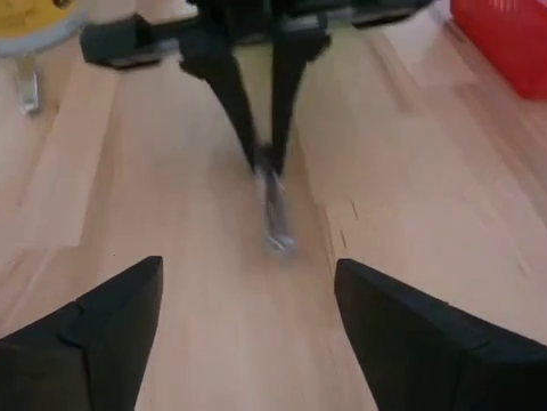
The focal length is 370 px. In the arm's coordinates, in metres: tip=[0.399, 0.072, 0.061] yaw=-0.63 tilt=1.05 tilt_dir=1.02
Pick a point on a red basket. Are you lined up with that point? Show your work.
Red basket: pixel (529, 33)
Where the gripper would land if lowered straight down: (267, 351)
Offset right in the image ≈ 0.177 m
Offset up in the image ≈ 0.175 m
Image right, in the arm's axes = (cos(yaw), sin(yaw)) = (cos(-0.63), sin(-0.63)) = (0.808, -0.589)
Image up, in the arm's axes = (-sin(yaw), cos(yaw)) = (0.589, 0.808)
Move = offset right · image right + offset up · image up = 0.177 · (0.808, -0.589) + 0.175 · (0.589, 0.808) = (0.246, 0.037) m
Goal = tip + move = (0.399, 0.072) + (0.246, 0.037) = (0.645, 0.109) m
Distance to move = √(0.246² + 0.037²) = 0.249 m
Lined up (within 0.02 m)? 0.249 ≥ 0.02, so no
